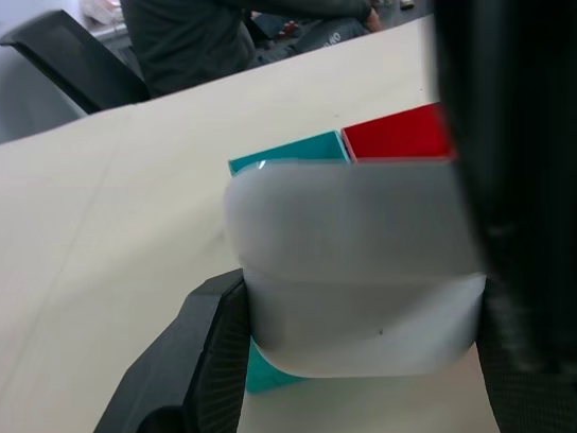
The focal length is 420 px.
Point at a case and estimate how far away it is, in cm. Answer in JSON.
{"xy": [359, 280], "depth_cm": 7.5}
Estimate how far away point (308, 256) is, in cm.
7.3
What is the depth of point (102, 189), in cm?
40.2
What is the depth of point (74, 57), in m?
0.962
